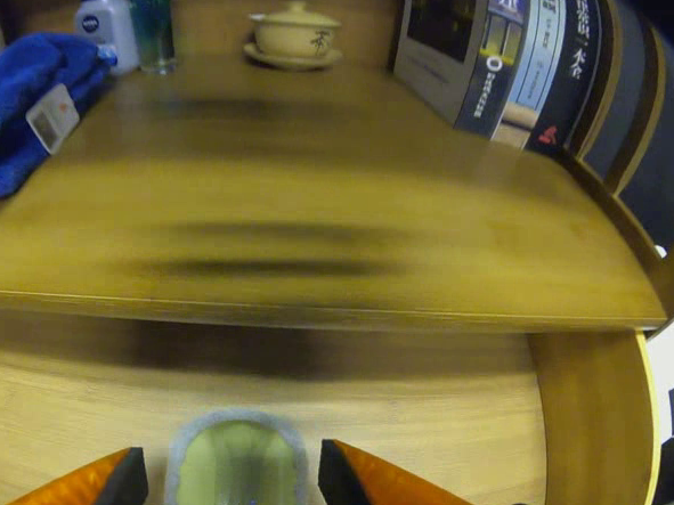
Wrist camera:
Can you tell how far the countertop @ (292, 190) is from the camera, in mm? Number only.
166

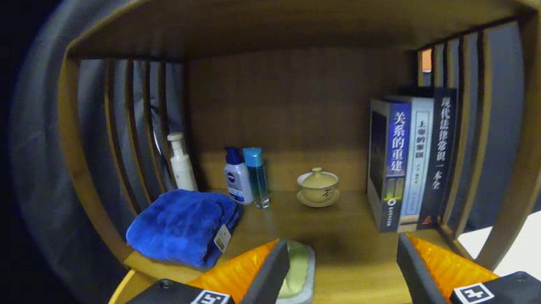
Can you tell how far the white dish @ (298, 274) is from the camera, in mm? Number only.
251

